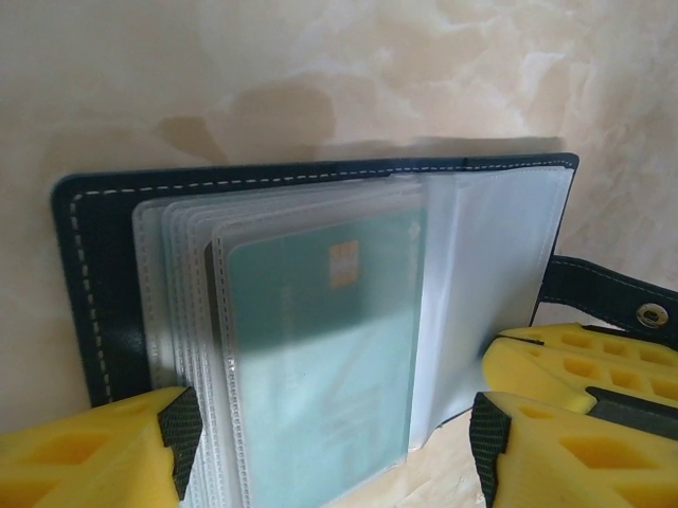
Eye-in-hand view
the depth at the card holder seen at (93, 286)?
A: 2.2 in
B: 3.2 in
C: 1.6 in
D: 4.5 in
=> B
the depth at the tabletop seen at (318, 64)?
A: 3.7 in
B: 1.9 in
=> A
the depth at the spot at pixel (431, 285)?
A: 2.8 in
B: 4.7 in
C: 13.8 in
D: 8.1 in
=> B
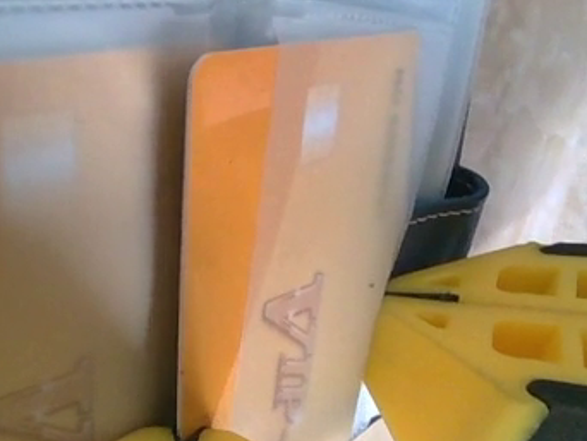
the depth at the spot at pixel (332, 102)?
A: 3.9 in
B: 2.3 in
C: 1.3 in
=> A
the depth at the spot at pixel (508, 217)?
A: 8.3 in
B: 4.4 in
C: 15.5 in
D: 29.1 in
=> A
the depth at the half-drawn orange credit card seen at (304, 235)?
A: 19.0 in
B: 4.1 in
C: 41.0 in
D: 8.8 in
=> B
